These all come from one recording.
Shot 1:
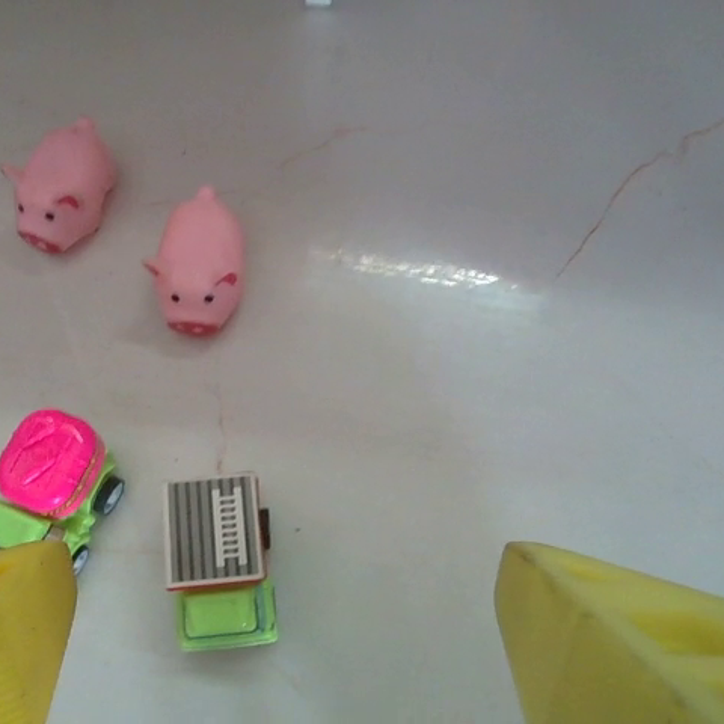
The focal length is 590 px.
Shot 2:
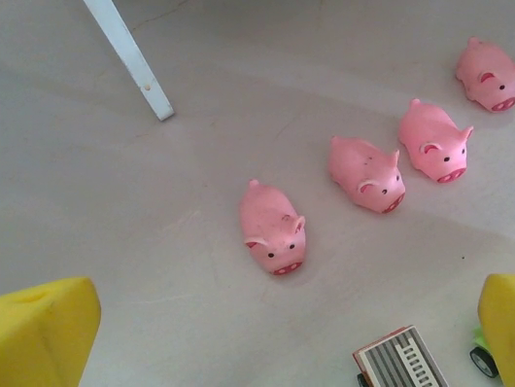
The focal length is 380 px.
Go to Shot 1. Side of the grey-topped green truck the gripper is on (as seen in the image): right
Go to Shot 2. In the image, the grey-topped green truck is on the right.
